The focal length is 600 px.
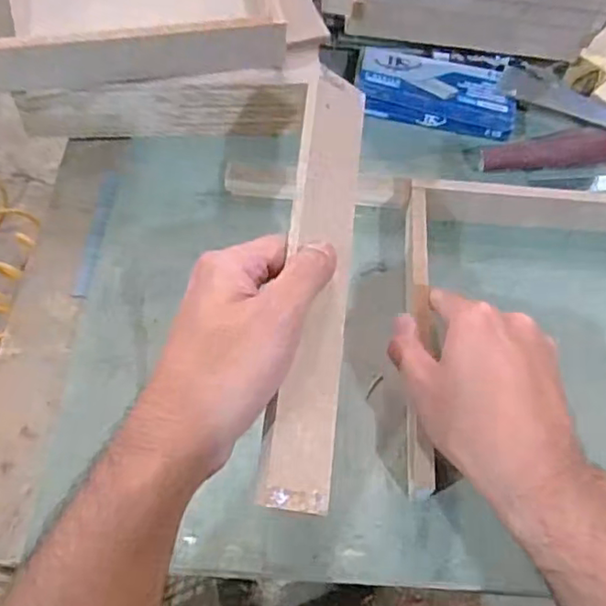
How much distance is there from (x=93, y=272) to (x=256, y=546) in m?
0.20

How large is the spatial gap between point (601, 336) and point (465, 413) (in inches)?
6.67

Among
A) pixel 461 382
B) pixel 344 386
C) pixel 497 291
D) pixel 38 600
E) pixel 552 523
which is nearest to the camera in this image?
pixel 38 600

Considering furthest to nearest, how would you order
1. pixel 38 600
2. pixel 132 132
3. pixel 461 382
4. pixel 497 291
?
pixel 132 132
pixel 497 291
pixel 461 382
pixel 38 600

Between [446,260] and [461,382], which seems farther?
[446,260]

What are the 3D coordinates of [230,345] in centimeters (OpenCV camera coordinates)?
(-2.9, 1.7, 24.1)

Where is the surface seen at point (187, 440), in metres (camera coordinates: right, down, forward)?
(-0.043, 0.051, 0.227)

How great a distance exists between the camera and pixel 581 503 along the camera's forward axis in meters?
0.25

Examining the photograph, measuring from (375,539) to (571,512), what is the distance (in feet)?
0.38

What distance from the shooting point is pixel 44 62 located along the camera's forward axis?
1.281ft

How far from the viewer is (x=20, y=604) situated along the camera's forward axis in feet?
0.69

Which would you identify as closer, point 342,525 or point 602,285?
point 342,525

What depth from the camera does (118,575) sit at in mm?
216

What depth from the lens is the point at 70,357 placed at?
0.38m

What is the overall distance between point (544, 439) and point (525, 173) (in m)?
0.26

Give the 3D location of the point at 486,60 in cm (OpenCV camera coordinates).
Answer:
(15.1, -19.9, 48.9)

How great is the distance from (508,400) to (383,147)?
25.5cm

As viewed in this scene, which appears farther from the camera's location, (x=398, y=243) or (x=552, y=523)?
(x=398, y=243)

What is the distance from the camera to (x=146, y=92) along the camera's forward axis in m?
0.42

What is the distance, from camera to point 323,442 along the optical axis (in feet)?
0.88

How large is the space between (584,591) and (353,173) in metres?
0.22

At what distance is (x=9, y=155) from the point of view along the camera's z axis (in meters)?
1.04

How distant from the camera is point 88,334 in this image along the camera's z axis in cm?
38.0
